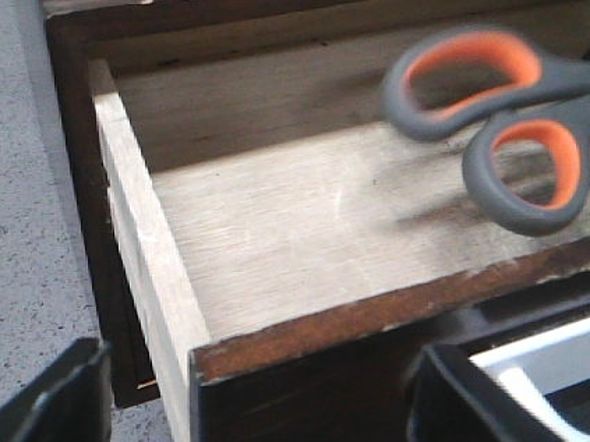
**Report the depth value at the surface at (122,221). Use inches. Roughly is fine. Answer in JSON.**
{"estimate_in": 9}

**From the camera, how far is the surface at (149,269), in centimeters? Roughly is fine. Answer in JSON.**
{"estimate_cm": 18}

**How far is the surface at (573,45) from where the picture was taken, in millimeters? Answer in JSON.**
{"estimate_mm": 381}

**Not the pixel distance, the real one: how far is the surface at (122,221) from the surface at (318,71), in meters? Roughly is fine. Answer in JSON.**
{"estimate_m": 0.16}

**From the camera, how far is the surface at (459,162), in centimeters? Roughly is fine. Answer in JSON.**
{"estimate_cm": 31}

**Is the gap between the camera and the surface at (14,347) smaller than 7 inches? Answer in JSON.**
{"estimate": false}

